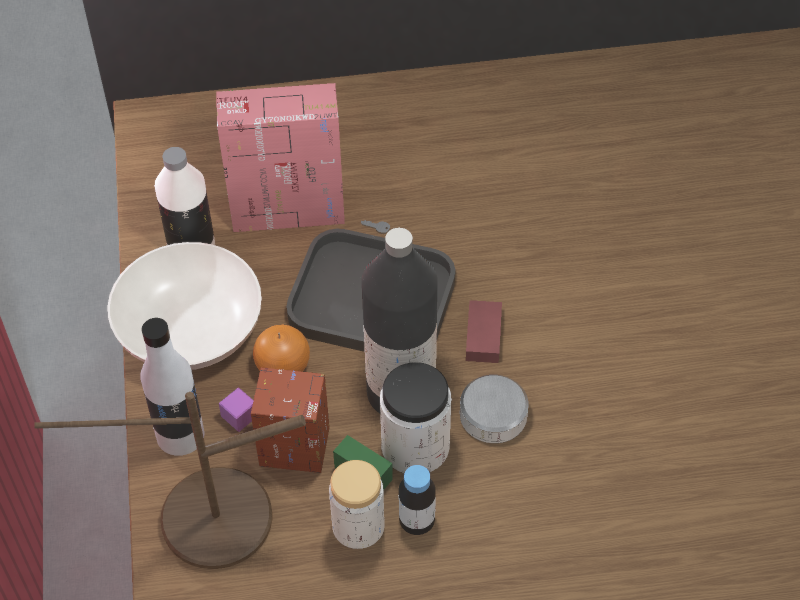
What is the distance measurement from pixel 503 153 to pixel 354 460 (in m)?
0.617

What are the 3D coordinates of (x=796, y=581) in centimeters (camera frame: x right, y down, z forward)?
(46.4, 32.9, 176.5)

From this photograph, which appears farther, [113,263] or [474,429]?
[113,263]

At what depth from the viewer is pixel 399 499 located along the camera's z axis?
5.793 feet

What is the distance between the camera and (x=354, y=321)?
78.30 inches

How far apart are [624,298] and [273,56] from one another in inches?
24.87

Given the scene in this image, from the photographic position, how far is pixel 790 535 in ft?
5.908

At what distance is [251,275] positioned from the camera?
1977 mm

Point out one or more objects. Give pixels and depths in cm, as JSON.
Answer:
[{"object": "block", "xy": [483, 331], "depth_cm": 195.4}, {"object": "can", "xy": [493, 408], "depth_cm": 186.9}]

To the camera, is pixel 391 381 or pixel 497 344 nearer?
pixel 391 381

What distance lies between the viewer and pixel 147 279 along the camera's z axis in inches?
78.96

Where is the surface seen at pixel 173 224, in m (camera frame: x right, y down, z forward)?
(-0.299, -0.100, 1.992)

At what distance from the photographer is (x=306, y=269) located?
2024 mm

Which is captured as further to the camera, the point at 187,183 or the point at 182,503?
the point at 187,183

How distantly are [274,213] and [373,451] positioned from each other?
1.327 ft

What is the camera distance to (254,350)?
190.9cm

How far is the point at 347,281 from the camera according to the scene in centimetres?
202.8

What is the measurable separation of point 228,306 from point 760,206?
0.750 m
